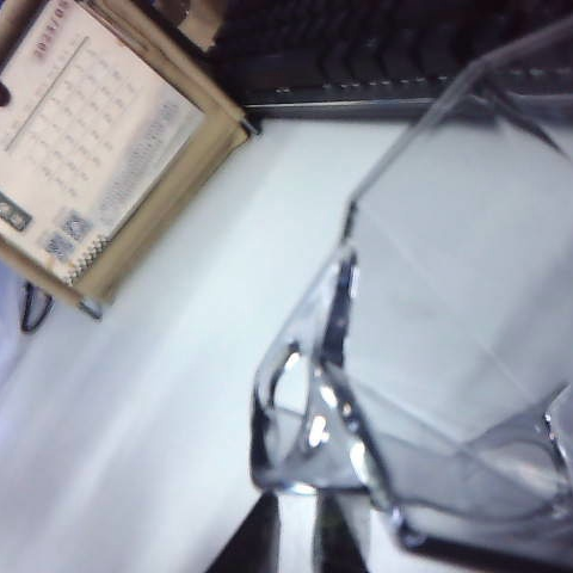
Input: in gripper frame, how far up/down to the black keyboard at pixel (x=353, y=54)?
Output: The TCP, moving up or down in the end effector's frame to center on the black keyboard at pixel (x=353, y=54), needs to go 1.6 inches up.
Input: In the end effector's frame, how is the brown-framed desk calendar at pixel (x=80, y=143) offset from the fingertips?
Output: Go 7.0 inches left, 1.2 inches down and 11.7 inches forward.
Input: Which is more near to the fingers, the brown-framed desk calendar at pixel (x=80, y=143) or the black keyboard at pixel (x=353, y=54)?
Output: The black keyboard is closer.
